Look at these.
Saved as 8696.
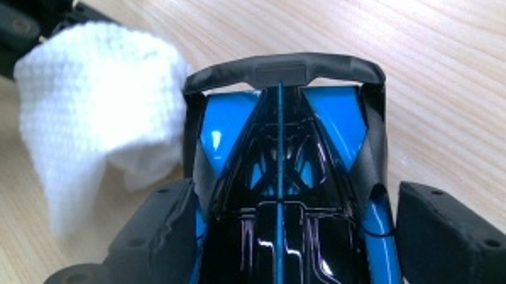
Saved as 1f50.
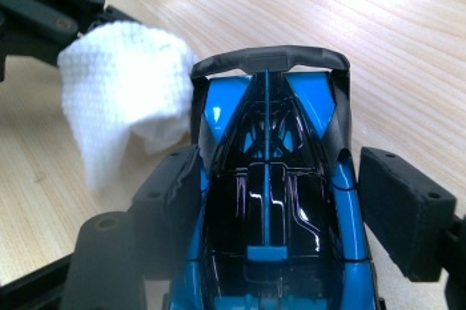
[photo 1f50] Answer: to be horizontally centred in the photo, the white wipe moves right.
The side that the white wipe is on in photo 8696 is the left.
